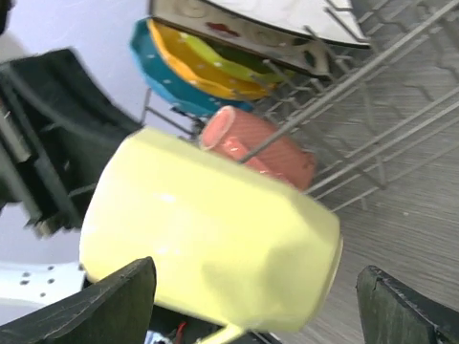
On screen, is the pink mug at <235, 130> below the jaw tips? No.
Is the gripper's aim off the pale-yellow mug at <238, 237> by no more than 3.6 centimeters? Yes.
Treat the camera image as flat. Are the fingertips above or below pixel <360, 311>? In the camera image, the fingertips are above pixel <360, 311>.
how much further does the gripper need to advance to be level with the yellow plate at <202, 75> 37.5 centimeters more.
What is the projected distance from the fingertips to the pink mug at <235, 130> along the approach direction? 23.7 centimeters more.
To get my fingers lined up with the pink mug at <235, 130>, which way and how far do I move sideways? Approximately 2.3 centimeters to the left.
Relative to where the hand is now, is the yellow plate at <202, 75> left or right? It's left for the yellow plate at <202, 75>.
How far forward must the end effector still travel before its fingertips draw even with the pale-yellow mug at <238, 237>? Close to 2.6 centimeters.
